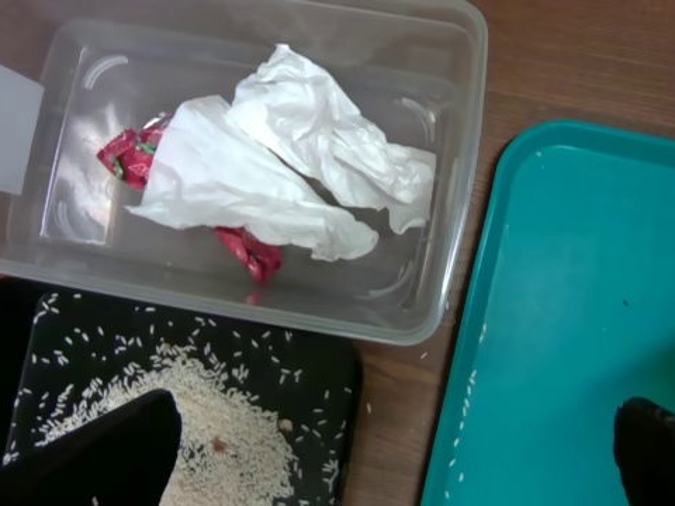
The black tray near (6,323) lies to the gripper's left.
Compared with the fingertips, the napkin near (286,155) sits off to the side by 8 cm left.
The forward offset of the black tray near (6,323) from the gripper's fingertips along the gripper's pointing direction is 21 cm.
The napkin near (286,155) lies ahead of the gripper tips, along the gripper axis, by 24 cm.
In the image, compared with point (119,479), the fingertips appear higher.
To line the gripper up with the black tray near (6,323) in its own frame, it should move 29 cm left and 12 cm down.
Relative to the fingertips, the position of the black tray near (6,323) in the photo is higher.
